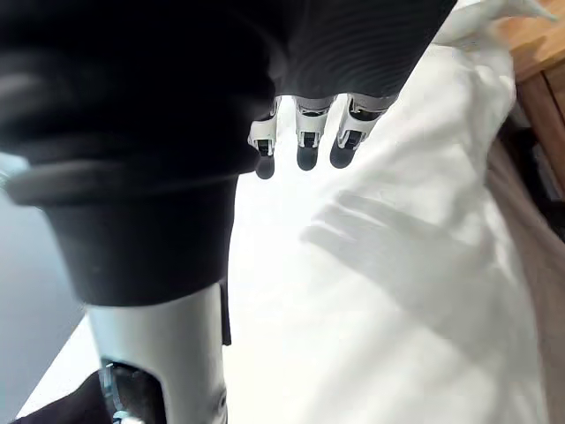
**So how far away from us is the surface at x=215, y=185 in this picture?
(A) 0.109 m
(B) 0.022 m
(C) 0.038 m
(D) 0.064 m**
(D)

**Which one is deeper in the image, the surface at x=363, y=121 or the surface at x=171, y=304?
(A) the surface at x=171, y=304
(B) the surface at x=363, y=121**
(B)

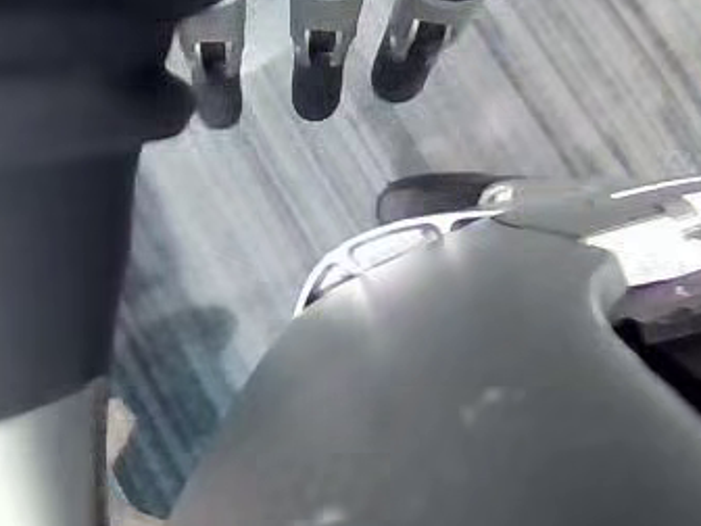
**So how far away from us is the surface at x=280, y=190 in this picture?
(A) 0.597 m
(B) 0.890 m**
(A)

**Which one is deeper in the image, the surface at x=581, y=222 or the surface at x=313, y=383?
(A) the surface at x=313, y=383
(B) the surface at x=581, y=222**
(B)

